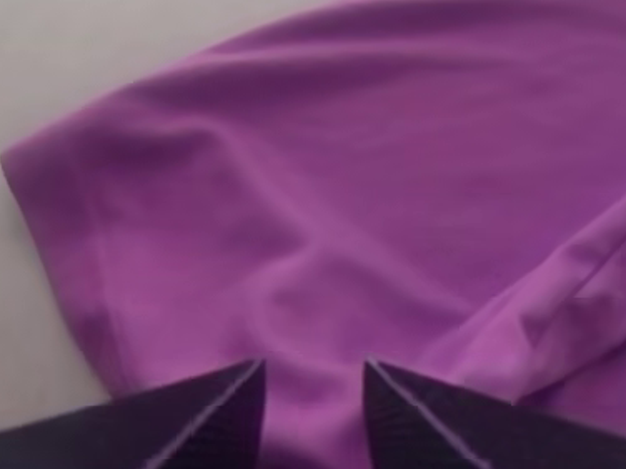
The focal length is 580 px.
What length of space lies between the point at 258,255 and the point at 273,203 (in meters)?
0.01

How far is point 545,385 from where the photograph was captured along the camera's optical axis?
0.477ft

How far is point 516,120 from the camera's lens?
0.17 meters

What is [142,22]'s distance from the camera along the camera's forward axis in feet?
0.64

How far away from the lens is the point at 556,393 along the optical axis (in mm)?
147

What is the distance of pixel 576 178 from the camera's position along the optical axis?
16.3 cm

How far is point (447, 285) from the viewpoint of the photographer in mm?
158

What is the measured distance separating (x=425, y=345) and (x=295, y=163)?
0.07 metres

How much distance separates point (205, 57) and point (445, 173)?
0.08 m

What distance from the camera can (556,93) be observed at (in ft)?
0.56

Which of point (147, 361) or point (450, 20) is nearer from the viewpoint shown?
point (147, 361)

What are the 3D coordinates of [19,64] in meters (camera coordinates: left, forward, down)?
(0.113, 0.194, -0.066)

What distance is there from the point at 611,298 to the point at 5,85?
21.9 centimetres

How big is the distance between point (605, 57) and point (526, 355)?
4.27 inches

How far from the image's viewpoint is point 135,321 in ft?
0.51

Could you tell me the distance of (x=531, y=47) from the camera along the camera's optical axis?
6.94 inches

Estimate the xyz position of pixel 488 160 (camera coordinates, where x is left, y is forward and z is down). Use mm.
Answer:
(-53, 166, -22)

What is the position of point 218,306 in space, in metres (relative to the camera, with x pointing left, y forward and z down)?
(0.026, 0.157, 0.020)

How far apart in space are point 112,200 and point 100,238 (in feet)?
0.04
